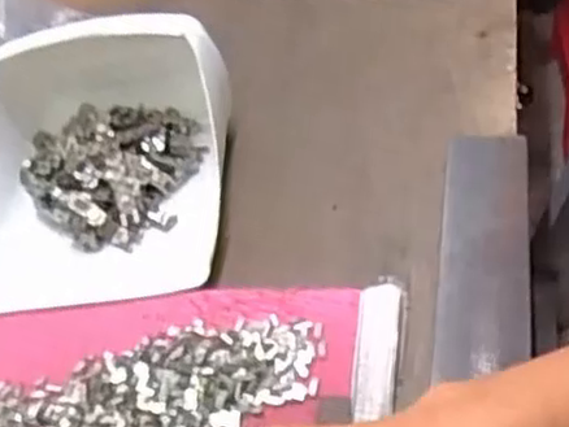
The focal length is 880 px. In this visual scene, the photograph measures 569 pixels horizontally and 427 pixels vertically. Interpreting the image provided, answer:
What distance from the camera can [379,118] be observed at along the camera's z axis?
1.879 ft

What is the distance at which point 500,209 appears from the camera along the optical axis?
49.7 cm

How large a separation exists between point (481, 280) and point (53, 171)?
10.95 inches

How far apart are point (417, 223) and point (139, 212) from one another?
0.167 meters

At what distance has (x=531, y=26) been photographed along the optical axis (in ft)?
5.582

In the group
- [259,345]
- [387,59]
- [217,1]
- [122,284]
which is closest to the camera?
[259,345]

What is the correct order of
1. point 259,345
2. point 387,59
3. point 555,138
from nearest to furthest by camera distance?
point 259,345 < point 387,59 < point 555,138

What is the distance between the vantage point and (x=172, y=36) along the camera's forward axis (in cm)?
53.7

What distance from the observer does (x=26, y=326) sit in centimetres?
50.6

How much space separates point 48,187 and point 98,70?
0.084 meters

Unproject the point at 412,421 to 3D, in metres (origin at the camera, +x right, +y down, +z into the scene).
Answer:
(0.051, 0.083, 0.352)

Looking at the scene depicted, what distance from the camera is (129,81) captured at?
1.954 feet

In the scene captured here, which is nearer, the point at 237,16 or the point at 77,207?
the point at 77,207

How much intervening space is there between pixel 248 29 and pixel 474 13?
0.168 m

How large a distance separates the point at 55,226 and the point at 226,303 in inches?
5.18

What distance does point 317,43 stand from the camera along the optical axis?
0.629 meters

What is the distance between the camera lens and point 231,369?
0.448 meters

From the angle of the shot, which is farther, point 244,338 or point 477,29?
point 477,29

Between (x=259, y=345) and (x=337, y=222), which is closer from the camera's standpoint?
(x=259, y=345)

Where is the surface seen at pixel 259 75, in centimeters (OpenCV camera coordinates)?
(-1.7, -9.5, 60.3)

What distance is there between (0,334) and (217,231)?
13.0 cm

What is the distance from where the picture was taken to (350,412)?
42.8 centimetres

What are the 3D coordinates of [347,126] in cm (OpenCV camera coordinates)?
(4.2, -5.7, 57.4)
